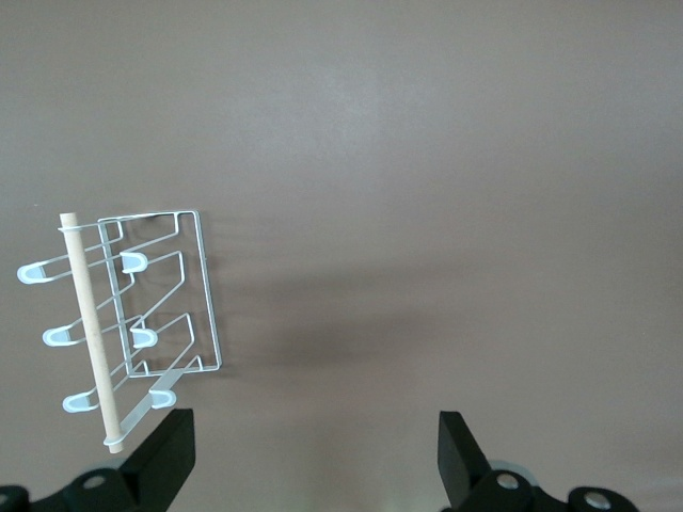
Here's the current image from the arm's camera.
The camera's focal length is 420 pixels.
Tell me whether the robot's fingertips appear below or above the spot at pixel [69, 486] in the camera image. above
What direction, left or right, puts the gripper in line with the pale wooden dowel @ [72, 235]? left
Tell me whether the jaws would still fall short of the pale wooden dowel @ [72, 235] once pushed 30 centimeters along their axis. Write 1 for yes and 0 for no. 0
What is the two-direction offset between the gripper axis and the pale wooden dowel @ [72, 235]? 25.0 centimeters to the left; 6.6 centimeters up
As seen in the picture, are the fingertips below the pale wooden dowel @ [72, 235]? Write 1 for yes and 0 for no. 1
